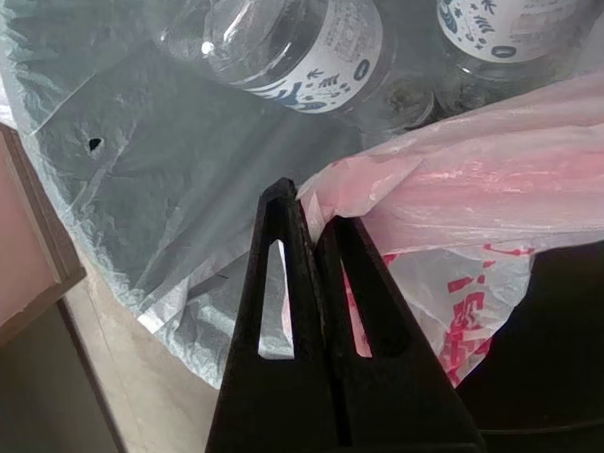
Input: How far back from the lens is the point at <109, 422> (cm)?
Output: Approximately 105.8 centimeters.
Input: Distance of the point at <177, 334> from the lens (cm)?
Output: Approximately 20.1 centimeters.
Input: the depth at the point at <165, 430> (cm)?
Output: Approximately 93.5 centimeters.
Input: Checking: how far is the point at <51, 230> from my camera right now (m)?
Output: Approximately 0.700 meters.
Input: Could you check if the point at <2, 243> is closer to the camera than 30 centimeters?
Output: No.
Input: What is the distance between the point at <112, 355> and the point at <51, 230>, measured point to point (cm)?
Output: Approximately 28.1 centimeters.
